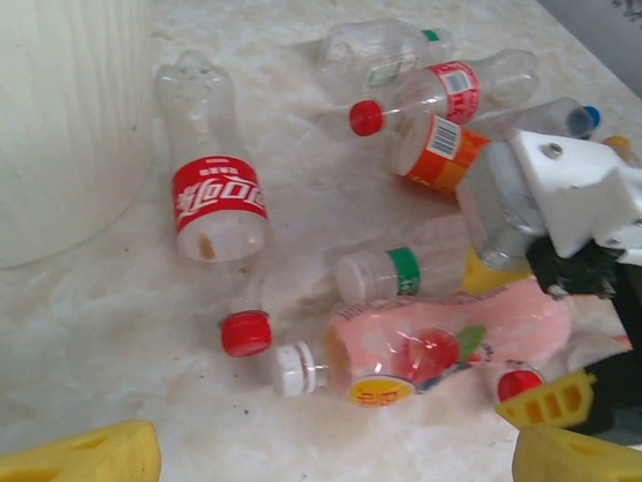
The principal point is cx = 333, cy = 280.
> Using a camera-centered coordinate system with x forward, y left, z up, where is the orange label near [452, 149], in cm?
37.7, -9.9, 10.9
